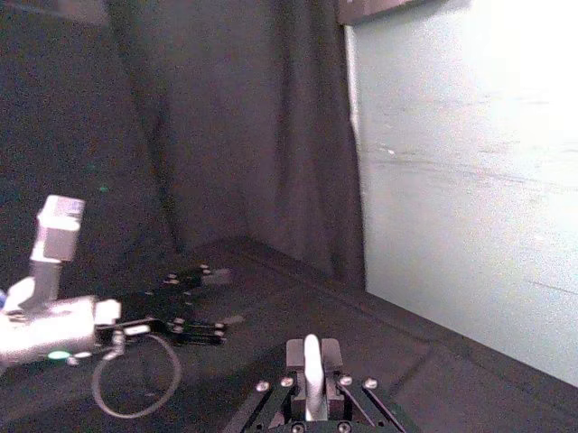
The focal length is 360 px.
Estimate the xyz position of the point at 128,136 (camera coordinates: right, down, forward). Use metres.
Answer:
(-0.335, -0.169, 0.741)

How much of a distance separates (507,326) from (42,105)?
3.330 feet

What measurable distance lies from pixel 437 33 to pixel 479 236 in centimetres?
41.4

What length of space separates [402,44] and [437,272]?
0.519 meters

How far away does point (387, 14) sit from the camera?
2.445 ft

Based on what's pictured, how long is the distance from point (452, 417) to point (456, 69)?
600mm

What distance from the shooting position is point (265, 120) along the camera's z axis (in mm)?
861

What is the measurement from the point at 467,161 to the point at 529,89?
16.3 centimetres

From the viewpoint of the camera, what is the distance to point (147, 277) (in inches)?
30.18

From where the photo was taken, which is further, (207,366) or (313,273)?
(313,273)

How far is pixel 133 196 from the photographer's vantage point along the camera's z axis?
77.9cm

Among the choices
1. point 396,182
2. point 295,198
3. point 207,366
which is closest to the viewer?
point 207,366

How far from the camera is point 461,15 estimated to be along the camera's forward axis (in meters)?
0.640

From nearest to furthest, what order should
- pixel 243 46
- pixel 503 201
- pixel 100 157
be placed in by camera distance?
pixel 503 201
pixel 100 157
pixel 243 46

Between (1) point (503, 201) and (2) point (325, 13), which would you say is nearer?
(1) point (503, 201)

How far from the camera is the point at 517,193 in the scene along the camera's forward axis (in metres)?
0.652

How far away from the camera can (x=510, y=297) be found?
0.715 meters

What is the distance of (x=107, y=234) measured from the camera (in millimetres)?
769

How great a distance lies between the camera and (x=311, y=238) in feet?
3.221

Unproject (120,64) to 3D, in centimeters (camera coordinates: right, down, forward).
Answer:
(-33.2, -30.2, 69.7)

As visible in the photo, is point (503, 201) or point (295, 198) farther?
point (295, 198)

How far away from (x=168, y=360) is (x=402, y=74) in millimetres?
711

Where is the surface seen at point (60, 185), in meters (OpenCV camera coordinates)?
(-0.451, -0.063, 0.699)
